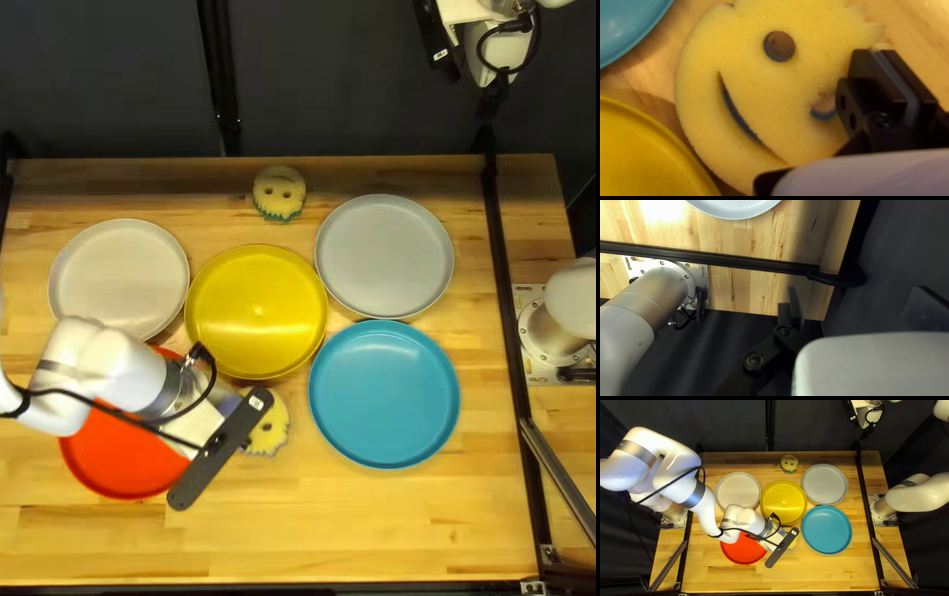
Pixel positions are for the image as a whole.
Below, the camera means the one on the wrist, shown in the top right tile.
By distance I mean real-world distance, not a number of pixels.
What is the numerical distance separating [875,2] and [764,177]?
173 mm

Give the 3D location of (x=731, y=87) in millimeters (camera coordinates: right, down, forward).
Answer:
(-19, -5, 164)

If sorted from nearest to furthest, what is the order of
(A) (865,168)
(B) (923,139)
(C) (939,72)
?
(A) (865,168), (B) (923,139), (C) (939,72)

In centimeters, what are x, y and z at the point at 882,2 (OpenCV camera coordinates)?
(6.7, -6.1, 24.1)

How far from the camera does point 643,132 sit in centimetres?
25.8

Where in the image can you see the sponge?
(759,86)

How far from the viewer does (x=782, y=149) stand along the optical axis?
6.53 inches

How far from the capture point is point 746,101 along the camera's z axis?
164 mm

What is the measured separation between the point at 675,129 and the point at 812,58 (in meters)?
0.138

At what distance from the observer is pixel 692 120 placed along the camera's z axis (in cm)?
16.7

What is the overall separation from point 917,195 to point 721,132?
10.4cm

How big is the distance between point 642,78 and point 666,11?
0.058 m

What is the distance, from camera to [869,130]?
4.51 inches

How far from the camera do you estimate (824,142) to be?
0.166m

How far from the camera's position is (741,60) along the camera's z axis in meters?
0.162

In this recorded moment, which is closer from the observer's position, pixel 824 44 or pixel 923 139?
pixel 923 139

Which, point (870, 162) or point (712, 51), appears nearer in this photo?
point (870, 162)

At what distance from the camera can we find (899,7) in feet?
0.791
